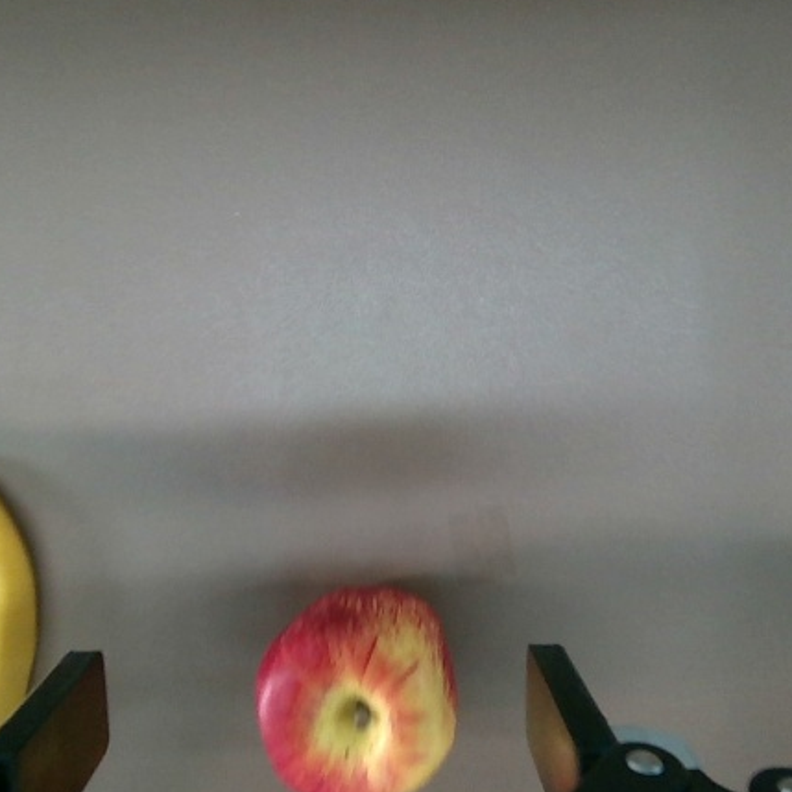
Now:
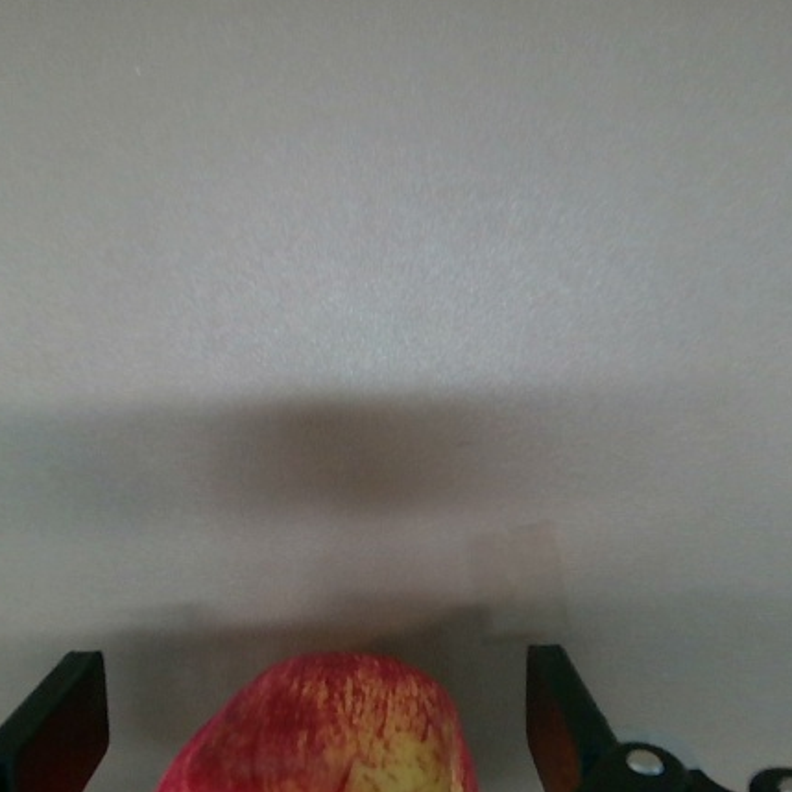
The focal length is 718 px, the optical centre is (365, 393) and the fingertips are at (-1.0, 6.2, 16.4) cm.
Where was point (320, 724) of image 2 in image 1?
[359, 617]
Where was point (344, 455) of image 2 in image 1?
[370, 460]
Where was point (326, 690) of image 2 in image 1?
[361, 602]
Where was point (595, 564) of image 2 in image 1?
[533, 536]
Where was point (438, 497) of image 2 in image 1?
[430, 489]
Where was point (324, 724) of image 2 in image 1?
[361, 617]
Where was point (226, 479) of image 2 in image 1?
[293, 477]
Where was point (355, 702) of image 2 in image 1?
[379, 608]
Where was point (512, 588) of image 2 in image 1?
[478, 549]
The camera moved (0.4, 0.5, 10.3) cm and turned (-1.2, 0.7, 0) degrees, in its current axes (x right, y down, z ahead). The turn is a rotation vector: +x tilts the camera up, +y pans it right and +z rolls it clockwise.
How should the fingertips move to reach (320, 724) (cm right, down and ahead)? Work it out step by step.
Same point in image 1: (359, 617)
Lens distortion: small
Without the rotation = (359, 617) rotated by (1.2, -0.7, 0) degrees = (350, 601)
Shift in y = 601 - 724 = -123 px
Pixels from centre = 601 - 393 = 208 px
Depth = (focal length * move down - pixels from centre * move ahead) / shift = (718 * 0.5 - 208 * 10.3) / (-123) = (359 - 2142.4) / (-123) = -1783.4 / (-123) = 14.5 cm
Right of the camera = (x - centre x) * depth / focal length = (320 - 365) * 14.5 / 718 = -0.9 cm
Down from the camera = (y - centre y) * depth / focal length = (724 - 393) * 14.5 / 718 = 6.7 cm
From the fingertips = (right, down, depth) - fingertips = (-0.9, 6.7, 14.5) - (-1.0, 6.2, 16.4) = (0.1, 0.5, -1.9) cm
If I closed now, would that point be between the fingertips? yes
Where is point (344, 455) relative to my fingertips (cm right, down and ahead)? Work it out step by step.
Same point in image 1: (370, 460)
Lens distortion: small
Without the rotation = (370, 460) rotated by (1.2, -0.7, 0) degrees = (361, 445)
Shift in x = 361 - 344 = 17 px
Pixels from centre = 361 - 365 = -4 px
Depth = (focal length * move right - pixels from centre * move ahead) / shift = (718 * 0.4 - (-4) * 10.3) / 17 = (287.2 - (-41.2)) / 17 = 328.4 / 17 = 19.3 cm
Right of the camera = (x - centre x) * depth / focal length = (344 - 365) * 19.3 / 718 = -0.6 cm
Down from the camera = (y - centre y) * depth / focal length = (455 - 393) * 19.3 / 718 = 1.7 cm
From the fingertips = (right, down, depth) - fingertips = (-0.6, 1.7, 19.3) - (-1.0, 6.2, 16.4) = (0.4, -4.5, 2.9) cm
If I closed now, would that point be between the fingertips? no
